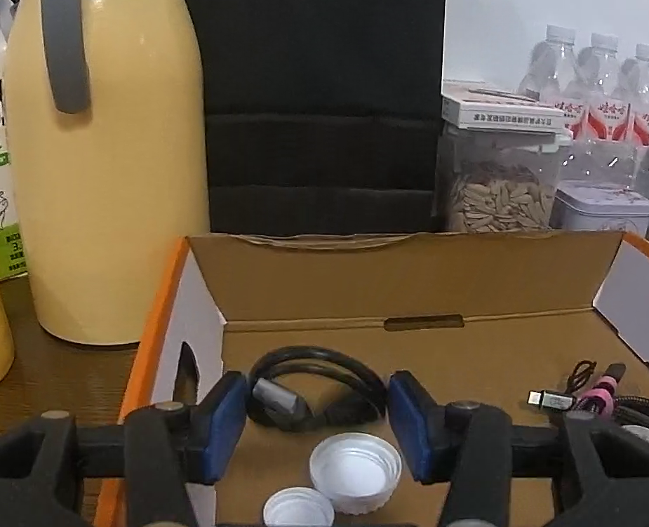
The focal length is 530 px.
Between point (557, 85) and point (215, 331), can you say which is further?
point (557, 85)

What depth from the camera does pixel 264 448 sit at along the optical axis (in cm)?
25.3

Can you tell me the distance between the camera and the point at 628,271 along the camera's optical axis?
1.135 feet

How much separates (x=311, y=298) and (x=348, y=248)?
0.042 meters

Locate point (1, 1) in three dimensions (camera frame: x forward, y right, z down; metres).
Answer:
(0.435, -0.350, -0.282)

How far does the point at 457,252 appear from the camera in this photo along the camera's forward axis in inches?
13.49

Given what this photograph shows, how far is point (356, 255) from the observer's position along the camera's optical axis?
335mm

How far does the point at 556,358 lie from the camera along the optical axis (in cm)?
32.7

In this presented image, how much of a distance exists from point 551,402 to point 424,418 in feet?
0.640

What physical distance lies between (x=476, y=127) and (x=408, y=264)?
0.130 meters

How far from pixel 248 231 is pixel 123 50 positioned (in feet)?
0.721

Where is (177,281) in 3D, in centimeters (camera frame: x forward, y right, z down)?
(27.3, -7.9, 1.0)

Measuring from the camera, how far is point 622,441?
3.21 inches

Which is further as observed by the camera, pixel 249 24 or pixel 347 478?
pixel 249 24

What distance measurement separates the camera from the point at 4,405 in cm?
26.3

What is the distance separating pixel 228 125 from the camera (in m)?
0.420

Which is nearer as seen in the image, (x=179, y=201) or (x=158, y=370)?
(x=158, y=370)

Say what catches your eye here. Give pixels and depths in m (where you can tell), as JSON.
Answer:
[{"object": "cardboard box", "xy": [422, 287], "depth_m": 0.352}, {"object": "black cable", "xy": [316, 396]}]
